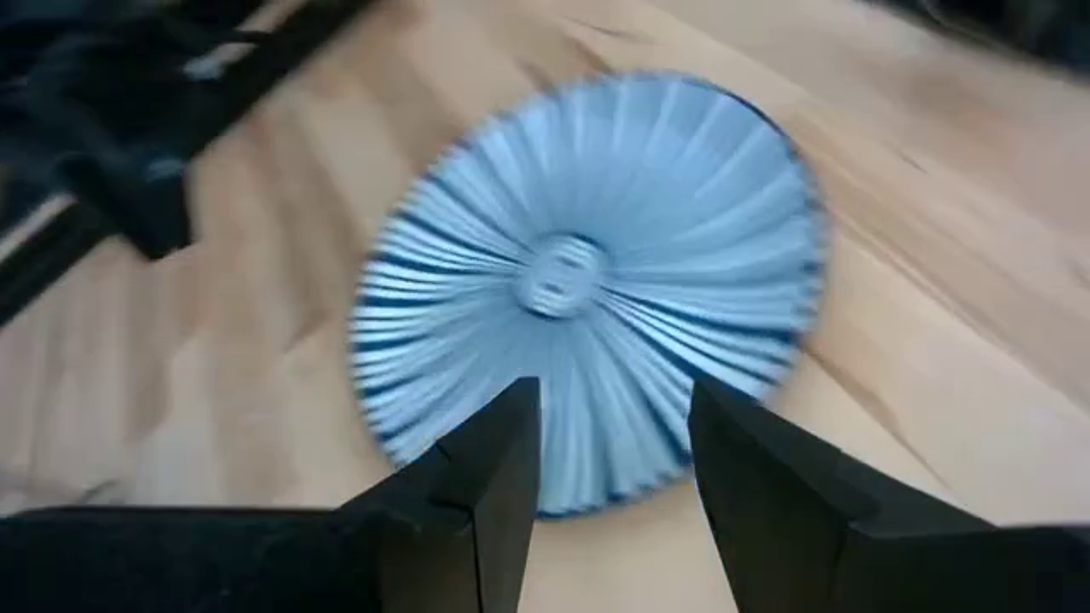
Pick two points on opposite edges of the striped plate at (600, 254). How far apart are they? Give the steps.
Real span ≈ 22.6 cm
Edge pixels: (402, 464), (767, 122)
Apparent span = sqrt((767 - 402)^2 + (464 - 122)^2) = 500 px
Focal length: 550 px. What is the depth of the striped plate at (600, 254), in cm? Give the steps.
Distance from the camera = focal length * real span / apparent span = 550 * 22.6 / 500 = 24.9 cm
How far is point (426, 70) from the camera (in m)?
0.426
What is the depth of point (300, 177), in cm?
43.3
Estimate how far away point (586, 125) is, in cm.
29.3
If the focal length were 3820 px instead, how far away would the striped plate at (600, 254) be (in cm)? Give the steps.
Distance from the camera = focal length * real span / apparent span = 3820 * 22.6 / 500 = 172.7 cm
